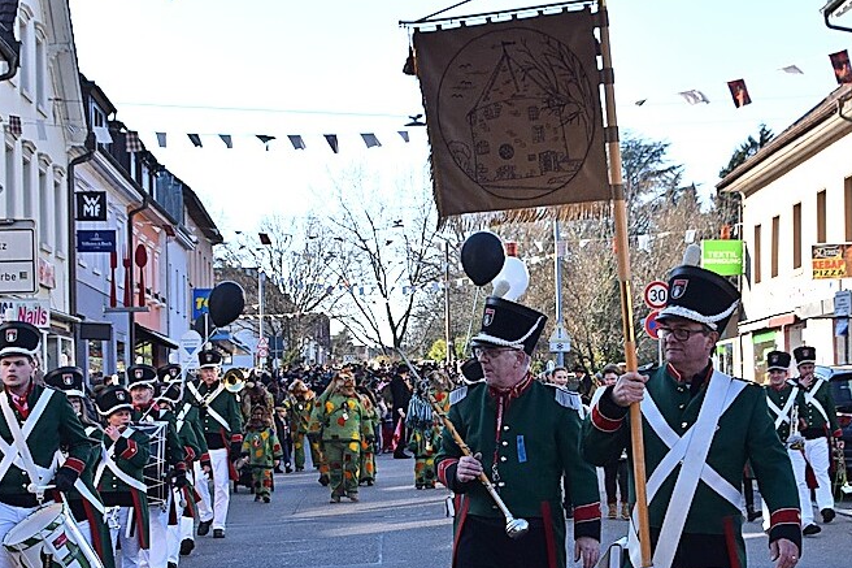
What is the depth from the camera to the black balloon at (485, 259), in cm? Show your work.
Opposite edges: (481, 230), (481, 287)
True size across the view ≈ 34.8 cm
Apparent size = 287 - 230 = 57 px
Focal length ≈ 1730 px
Distance = focal length · true size / apparent size = 1730 · 34.8 / 57 = 1056.2 cm
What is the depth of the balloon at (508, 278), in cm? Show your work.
Opposite edges: (511, 256), (511, 301)
True size across the view ≈ 23.0 cm
Apparent size = 301 - 256 = 45 px
Distance = focal length · true size / apparent size = 1730 · 23.0 / 45 = 884.2 cm
